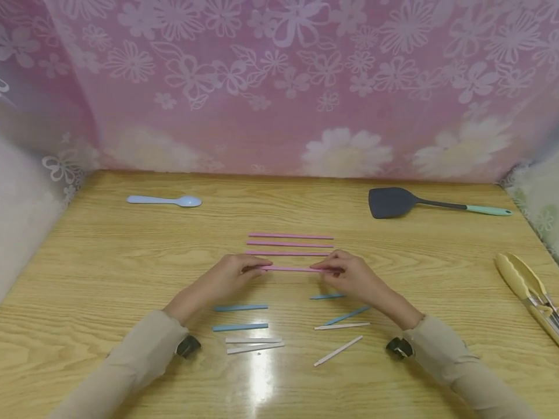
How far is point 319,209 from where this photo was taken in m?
0.61

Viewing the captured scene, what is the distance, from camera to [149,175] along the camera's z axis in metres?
0.68

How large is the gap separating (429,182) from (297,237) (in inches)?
15.12

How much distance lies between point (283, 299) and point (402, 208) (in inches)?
13.41

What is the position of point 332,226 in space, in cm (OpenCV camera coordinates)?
(11.1, 4.0, 58.1)

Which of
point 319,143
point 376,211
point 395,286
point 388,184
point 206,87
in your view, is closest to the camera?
point 206,87

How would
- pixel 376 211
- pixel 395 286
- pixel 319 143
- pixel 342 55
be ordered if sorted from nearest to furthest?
pixel 342 55
pixel 395 286
pixel 319 143
pixel 376 211

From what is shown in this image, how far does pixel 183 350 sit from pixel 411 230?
0.48 m

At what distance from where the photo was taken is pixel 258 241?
0.56m

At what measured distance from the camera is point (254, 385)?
1.297ft

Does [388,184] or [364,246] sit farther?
[388,184]

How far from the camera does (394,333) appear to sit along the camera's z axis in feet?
1.47

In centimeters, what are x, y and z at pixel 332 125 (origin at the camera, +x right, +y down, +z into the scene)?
(9.8, -17.0, 51.0)

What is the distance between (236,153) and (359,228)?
1.013 ft

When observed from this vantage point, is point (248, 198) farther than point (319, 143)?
Yes

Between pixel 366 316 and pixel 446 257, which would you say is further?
pixel 446 257

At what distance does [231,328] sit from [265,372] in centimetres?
8.6

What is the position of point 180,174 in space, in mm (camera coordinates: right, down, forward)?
(-241, -94, 687)

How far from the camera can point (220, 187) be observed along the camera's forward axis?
0.66 metres

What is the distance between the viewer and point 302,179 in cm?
68.0

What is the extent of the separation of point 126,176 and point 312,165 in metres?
0.44

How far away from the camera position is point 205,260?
527 mm

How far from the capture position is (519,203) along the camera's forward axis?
635 mm
